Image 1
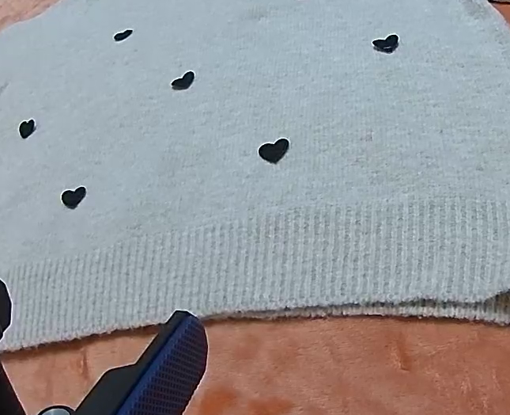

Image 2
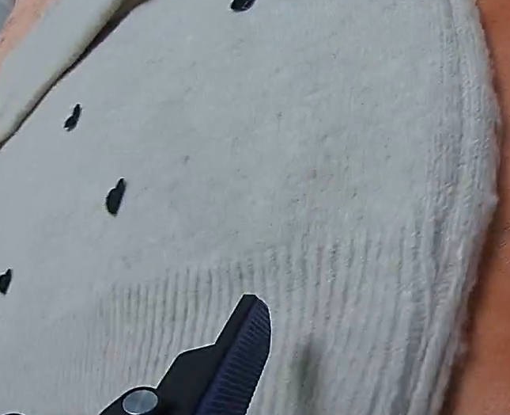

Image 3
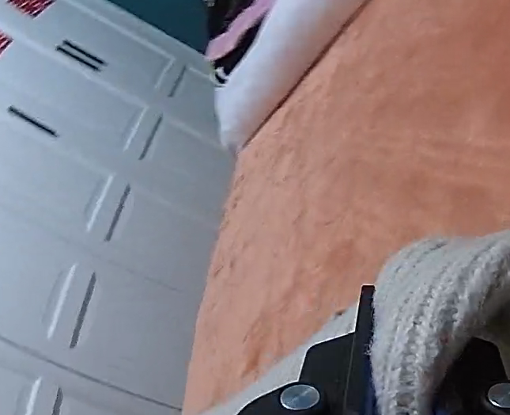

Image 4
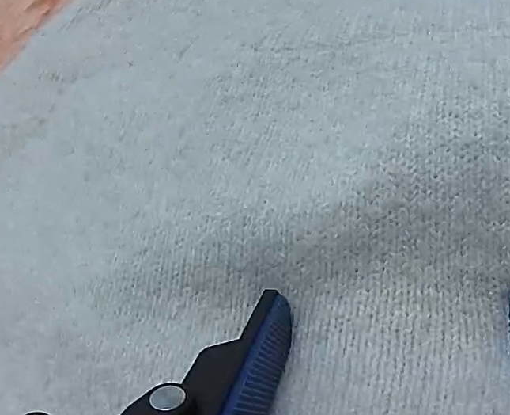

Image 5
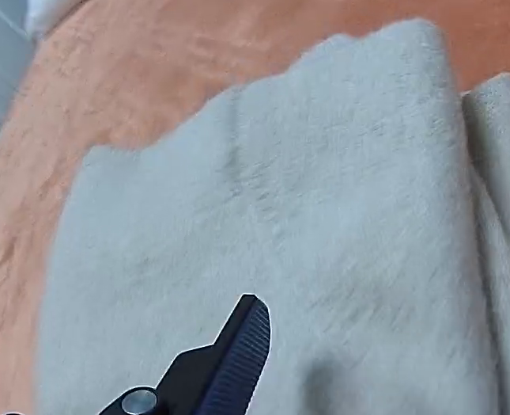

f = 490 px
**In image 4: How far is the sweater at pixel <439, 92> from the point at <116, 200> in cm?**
~10.9 cm

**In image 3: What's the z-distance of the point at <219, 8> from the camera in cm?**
~138.2 cm

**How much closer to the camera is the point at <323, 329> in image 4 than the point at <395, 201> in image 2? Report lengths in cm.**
2.9 cm

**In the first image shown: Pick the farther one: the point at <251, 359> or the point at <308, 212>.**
the point at <308, 212>

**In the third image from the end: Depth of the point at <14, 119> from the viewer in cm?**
~174.0 cm

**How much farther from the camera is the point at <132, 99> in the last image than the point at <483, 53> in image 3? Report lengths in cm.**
8.9 cm

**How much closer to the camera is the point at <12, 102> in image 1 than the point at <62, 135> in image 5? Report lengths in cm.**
17.1 cm

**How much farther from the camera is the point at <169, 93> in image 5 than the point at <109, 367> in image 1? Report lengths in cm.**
19.2 cm

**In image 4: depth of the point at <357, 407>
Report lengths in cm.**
~10.0 cm

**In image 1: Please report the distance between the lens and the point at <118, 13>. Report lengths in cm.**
~50.6 cm

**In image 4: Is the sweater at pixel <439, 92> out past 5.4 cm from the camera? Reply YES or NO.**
YES

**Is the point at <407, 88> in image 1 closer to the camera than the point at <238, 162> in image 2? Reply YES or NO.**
NO

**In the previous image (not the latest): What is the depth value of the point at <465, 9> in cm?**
~14.2 cm

